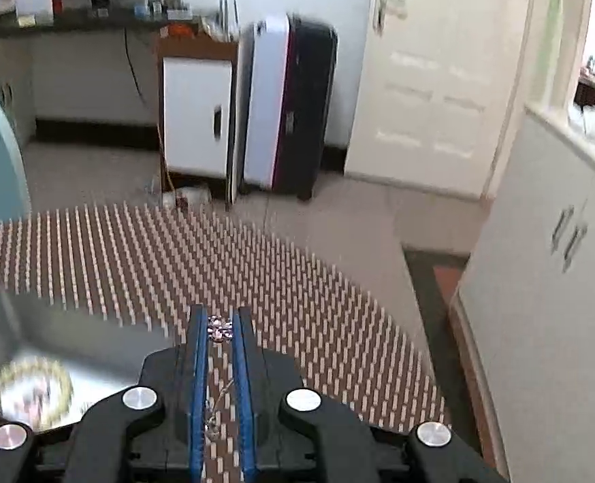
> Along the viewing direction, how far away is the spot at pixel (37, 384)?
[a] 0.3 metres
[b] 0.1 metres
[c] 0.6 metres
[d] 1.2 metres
a
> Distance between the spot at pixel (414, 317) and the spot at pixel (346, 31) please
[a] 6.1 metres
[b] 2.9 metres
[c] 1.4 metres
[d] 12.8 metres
c
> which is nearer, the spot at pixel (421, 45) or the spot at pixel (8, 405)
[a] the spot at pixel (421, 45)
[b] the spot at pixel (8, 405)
b
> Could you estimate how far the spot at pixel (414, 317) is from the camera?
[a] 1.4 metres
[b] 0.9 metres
a
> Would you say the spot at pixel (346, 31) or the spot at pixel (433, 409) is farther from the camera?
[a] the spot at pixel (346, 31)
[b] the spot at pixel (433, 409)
a
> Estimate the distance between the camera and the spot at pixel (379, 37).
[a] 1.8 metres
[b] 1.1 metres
a
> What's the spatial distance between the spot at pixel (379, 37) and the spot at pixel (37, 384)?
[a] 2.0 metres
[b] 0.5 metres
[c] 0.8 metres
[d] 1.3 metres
a
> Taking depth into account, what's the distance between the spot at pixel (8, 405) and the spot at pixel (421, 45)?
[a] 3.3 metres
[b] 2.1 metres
b
